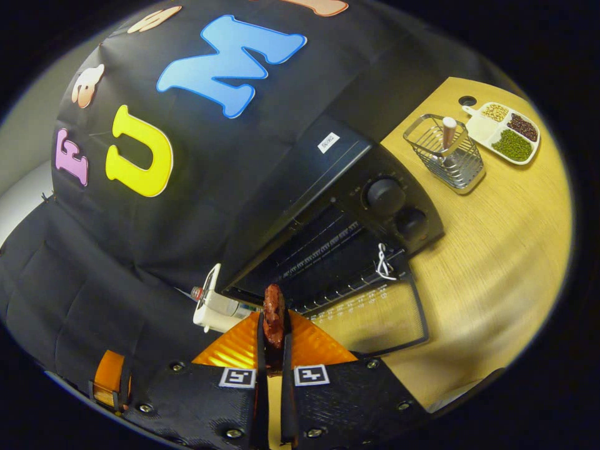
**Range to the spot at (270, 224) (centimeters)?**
Around 24.5 cm.

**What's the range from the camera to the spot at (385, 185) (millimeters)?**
I'd estimate 158 mm.

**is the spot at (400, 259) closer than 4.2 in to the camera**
nope

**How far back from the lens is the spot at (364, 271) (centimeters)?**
Approximately 26.2 cm.

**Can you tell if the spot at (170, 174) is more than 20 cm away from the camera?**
yep

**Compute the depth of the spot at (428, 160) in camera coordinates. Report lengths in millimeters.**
The depth is 242 mm.

